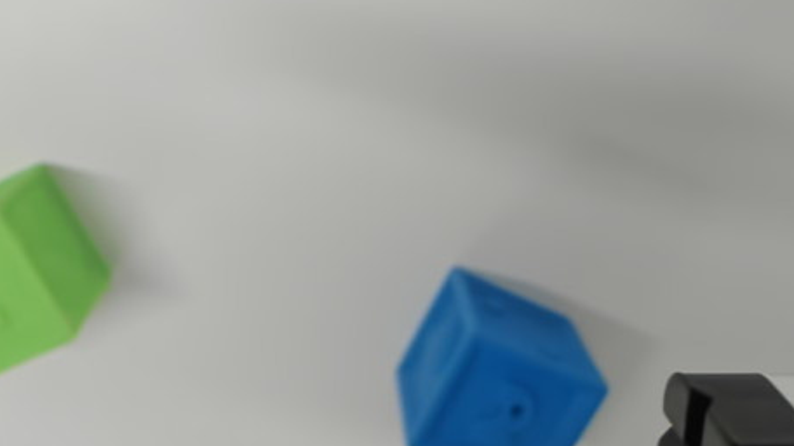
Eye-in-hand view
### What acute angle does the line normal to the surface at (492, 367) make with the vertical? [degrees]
2°.

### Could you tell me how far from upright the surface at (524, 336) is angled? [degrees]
1°.

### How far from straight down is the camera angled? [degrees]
20°.

